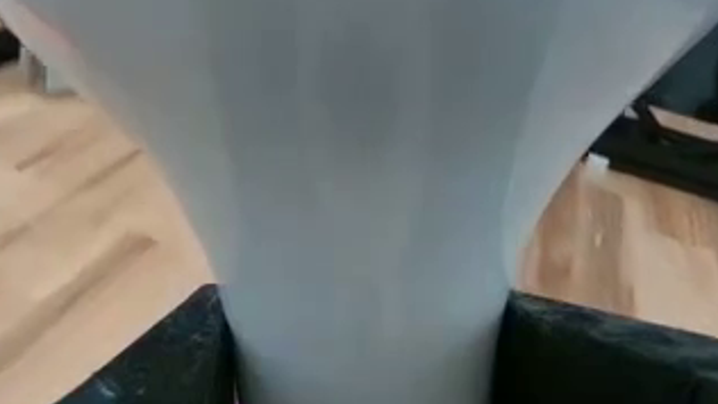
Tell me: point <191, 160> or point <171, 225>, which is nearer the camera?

point <191, 160>

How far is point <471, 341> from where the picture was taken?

3.4 inches

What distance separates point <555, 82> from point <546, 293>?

14.3 inches

